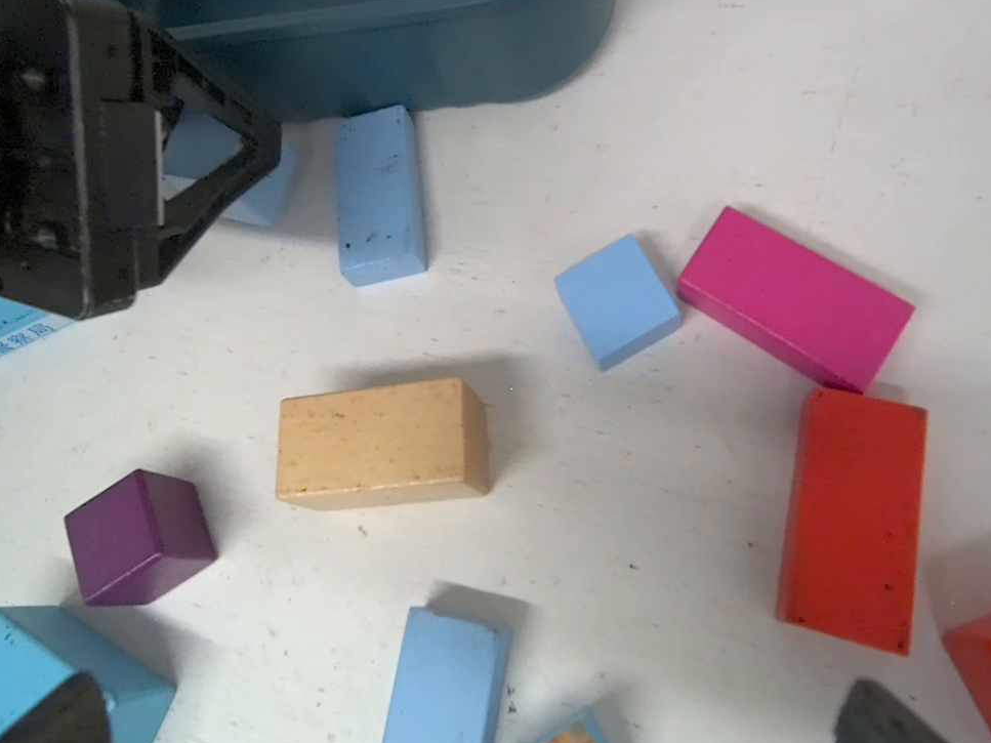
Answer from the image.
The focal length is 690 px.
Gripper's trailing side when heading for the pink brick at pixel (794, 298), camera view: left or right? left
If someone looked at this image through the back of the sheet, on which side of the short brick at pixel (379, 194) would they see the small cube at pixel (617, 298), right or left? left
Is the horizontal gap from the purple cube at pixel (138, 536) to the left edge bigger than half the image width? no
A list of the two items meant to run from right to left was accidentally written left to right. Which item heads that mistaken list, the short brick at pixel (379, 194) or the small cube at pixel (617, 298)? the short brick
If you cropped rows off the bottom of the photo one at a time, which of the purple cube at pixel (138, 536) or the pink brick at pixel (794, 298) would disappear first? the purple cube
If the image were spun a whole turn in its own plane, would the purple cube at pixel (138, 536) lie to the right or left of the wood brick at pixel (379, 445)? left
